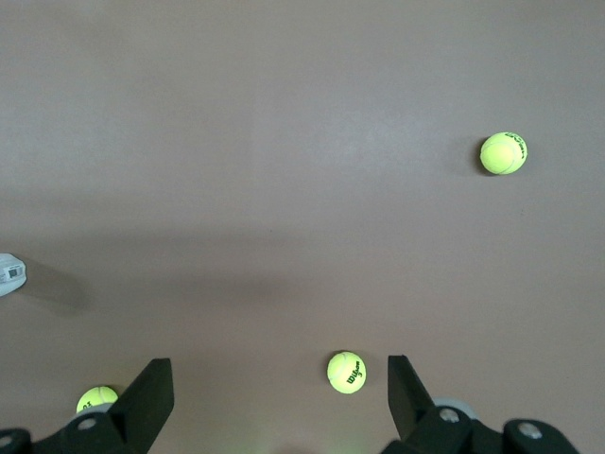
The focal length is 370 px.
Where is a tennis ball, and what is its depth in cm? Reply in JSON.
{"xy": [345, 366], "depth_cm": 62.8}
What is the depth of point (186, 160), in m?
0.64
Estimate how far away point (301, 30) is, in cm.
60.3
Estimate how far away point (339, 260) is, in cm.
65.4
